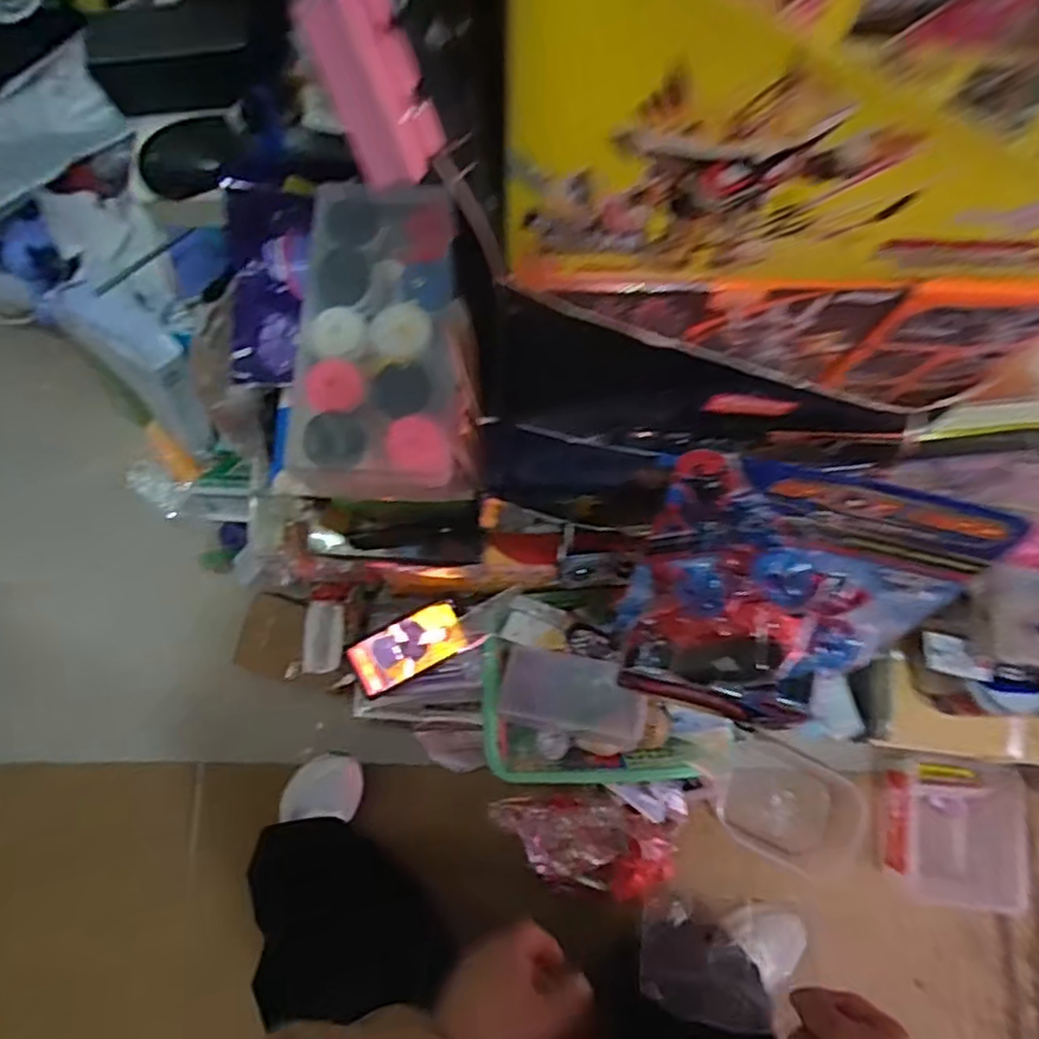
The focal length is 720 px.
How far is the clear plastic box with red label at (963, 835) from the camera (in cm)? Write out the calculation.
Endpoints: (957, 762), (957, 908)
True span ≈ 21.9 cm
Span in pixels = 908 - 762 = 146 px
Depth = focal length * true span / span in pixels = 720 * 21.9 / 146 = 108.0 cm
